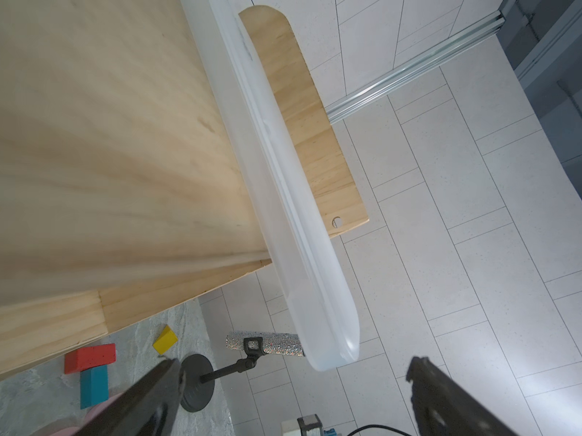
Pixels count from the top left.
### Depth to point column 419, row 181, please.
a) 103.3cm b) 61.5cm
b

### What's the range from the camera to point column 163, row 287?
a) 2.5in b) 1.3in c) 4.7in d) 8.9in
d

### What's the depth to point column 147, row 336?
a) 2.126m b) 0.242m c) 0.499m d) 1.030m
c

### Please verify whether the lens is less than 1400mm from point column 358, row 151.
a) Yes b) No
a

